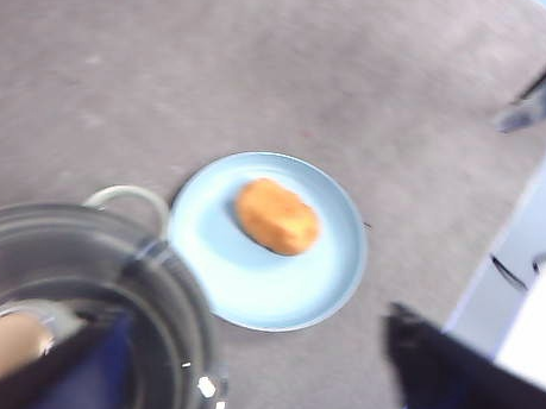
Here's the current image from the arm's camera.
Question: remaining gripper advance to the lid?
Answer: Approximately 25.0 cm.

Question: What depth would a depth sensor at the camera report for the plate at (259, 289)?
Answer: Approximately 54.6 cm.

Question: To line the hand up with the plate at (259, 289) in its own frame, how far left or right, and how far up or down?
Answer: 0.4 cm to the right, 19.1 cm down.

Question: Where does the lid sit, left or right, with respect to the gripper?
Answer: Left.

